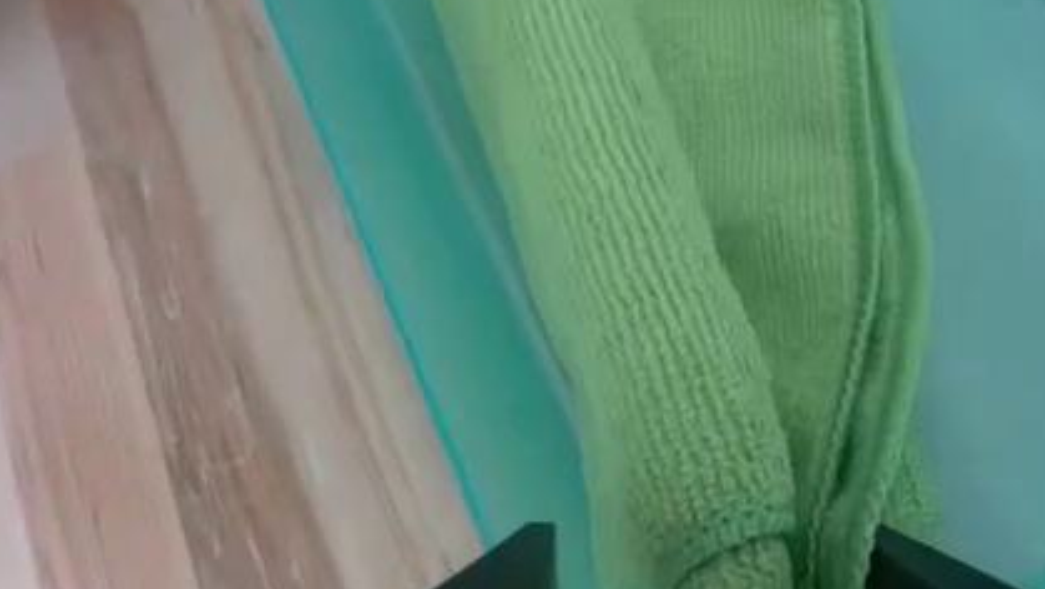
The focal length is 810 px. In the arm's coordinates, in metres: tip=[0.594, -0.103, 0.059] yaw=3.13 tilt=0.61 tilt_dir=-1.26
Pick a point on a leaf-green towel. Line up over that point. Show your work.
Leaf-green towel: at (699, 335)
Spot straight below the gripper: (698, 550)
Error right in the image ≈ 0.001 m
Error up in the image ≈ 0.029 m
Image right, in the arm's axes = (cos(yaw), sin(yaw)) = (cos(3.13), sin(3.13)) = (-1.000, 0.012)
Image up, in the arm's axes = (-sin(yaw), cos(yaw)) = (-0.012, -1.000)
Move = error right × image right + error up × image up = 0.001 × (-1.000, 0.012) + 0.029 × (-0.012, -1.000) = (-0.001, -0.029) m
Goal = tip + move = (0.594, -0.103) + (-0.001, -0.029) = (0.593, -0.132) m
Distance to move = √((-0.001)² + (-0.029)²) = 0.029 m
Lined up already (within 0.02 m)? 0.029 ≥ 0.02, so no
